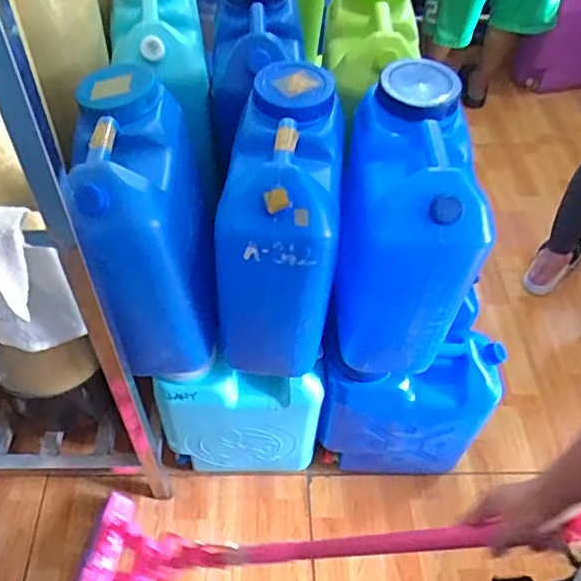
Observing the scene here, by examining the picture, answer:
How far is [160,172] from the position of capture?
2.844ft

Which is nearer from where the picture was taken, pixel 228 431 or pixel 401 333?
pixel 401 333

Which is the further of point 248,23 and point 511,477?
point 511,477

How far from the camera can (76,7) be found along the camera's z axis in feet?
2.982

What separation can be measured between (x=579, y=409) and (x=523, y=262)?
0.563 m

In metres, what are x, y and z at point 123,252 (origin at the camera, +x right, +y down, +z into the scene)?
(-0.225, -0.051, 0.768)

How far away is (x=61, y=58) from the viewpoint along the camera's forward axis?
93.0 cm

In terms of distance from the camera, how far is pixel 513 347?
185.1 centimetres

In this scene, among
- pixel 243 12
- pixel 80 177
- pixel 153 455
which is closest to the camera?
pixel 80 177

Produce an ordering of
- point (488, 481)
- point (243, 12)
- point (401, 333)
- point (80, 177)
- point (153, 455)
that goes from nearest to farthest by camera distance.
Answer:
point (80, 177)
point (401, 333)
point (243, 12)
point (153, 455)
point (488, 481)

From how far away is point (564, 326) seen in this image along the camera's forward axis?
6.525ft

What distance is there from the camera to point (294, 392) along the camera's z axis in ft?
3.705

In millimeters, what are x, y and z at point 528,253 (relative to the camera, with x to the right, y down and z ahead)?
(804, -127, 2034)

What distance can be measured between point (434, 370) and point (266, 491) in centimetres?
53.5

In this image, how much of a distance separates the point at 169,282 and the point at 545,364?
4.571ft

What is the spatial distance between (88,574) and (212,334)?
2.083 feet

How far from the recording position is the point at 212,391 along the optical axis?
110.8 cm

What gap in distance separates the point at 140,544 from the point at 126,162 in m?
0.767

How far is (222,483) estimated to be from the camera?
1.408m

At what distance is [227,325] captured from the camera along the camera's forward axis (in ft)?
3.157

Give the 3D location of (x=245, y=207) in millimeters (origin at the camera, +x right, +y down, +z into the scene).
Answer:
(-58, -105, 730)

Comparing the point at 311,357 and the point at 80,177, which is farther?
the point at 311,357

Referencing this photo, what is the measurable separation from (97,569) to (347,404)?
636mm
